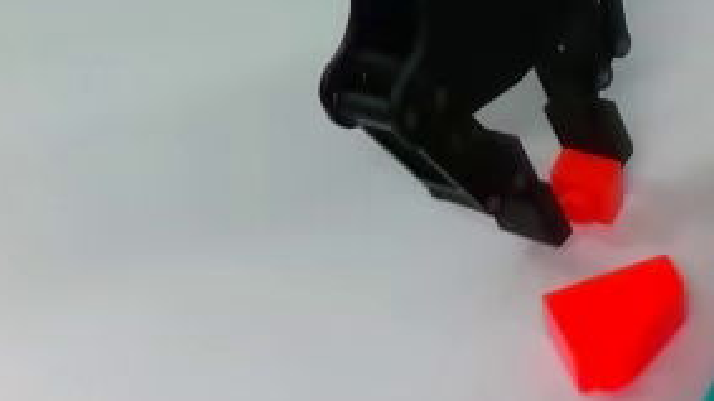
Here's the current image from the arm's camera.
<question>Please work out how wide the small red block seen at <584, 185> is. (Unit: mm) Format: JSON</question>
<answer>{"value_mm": 17}</answer>
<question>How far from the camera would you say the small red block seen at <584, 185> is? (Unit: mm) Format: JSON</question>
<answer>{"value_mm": 385}</answer>
